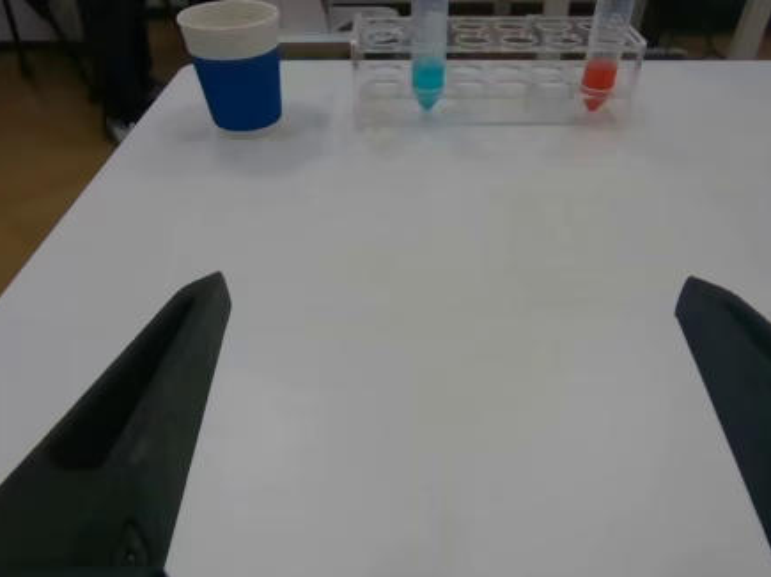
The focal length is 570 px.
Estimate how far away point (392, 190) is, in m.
0.425
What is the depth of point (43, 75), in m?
2.509
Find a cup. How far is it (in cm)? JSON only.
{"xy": [231, 29], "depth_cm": 41.4}
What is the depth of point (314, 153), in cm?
46.7
